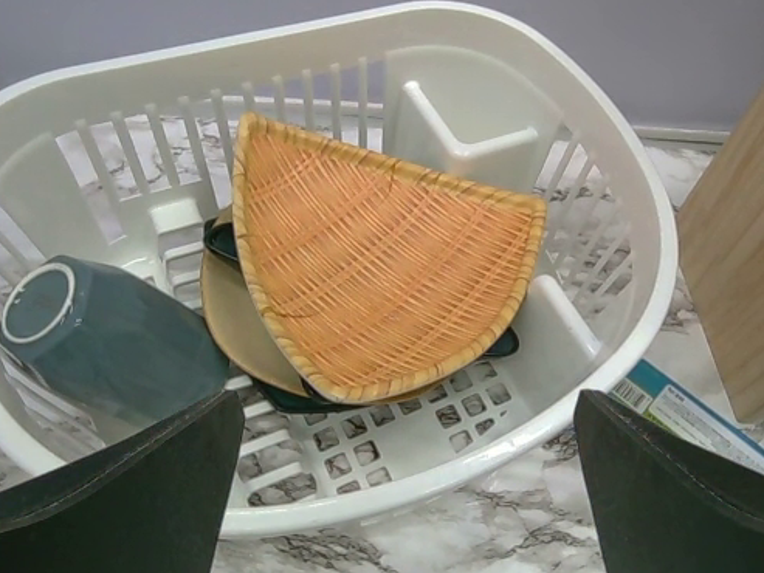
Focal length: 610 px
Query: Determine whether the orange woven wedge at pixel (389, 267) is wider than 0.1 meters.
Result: Yes
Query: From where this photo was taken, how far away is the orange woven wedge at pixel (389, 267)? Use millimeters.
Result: Estimated at 435 millimeters.
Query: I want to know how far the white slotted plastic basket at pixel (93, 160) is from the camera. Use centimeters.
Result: Depth: 40.6 centimeters.
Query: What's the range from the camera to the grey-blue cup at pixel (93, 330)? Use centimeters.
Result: Depth: 31.2 centimeters.
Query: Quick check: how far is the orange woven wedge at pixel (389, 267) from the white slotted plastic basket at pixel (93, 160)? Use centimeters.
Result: Somewhere around 21.2 centimeters.
